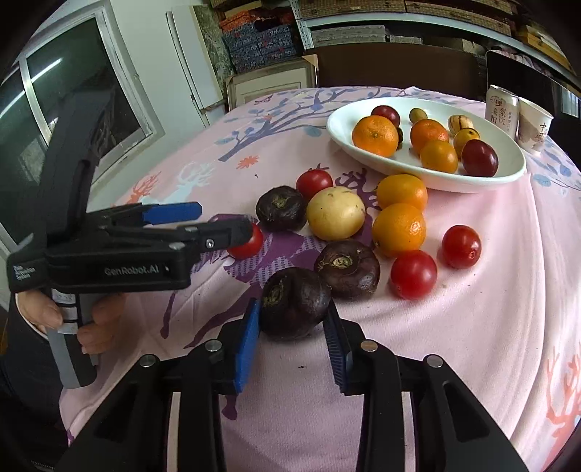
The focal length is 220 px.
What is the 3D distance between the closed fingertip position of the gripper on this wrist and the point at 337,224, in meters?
0.062

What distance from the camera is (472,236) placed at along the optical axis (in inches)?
4.27

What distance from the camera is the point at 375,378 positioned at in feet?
0.197

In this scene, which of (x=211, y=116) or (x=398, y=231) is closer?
(x=398, y=231)

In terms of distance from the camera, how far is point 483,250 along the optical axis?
12.3 cm

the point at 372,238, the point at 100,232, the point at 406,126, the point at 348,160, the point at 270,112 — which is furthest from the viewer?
the point at 270,112

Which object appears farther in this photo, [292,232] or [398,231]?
[292,232]

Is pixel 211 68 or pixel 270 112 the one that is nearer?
pixel 270 112

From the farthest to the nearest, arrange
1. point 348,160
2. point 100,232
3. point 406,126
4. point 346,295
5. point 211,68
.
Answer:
point 211,68 → point 406,126 → point 348,160 → point 346,295 → point 100,232

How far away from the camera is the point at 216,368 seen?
0.228 feet

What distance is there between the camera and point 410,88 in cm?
38.4

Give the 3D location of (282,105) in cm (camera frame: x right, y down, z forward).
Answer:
(-2.2, -33.5, 45.0)

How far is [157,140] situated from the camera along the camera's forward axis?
3.364 ft

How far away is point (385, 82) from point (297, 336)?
3.828ft

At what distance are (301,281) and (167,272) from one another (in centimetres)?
6.5

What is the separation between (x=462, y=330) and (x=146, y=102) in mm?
1494

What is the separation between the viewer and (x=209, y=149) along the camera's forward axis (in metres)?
0.365

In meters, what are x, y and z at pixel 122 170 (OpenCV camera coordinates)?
(-0.927, -0.421, 0.906)

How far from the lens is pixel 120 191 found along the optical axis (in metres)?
0.927

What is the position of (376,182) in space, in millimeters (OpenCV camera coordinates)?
(81, -63, 198)

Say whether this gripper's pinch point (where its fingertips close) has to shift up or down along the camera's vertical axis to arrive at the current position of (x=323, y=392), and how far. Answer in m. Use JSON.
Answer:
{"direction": "down", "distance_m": 0.041}

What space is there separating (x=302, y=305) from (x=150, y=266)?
0.073 m

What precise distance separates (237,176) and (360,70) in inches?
40.49

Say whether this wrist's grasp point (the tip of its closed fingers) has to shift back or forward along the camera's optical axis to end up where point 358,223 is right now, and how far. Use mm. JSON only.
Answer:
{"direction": "forward", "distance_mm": 22}

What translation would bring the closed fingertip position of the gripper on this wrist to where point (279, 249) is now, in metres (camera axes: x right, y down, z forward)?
(-0.011, -0.035, 0.045)

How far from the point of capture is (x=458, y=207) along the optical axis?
154 millimetres

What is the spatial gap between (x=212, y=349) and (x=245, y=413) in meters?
0.061
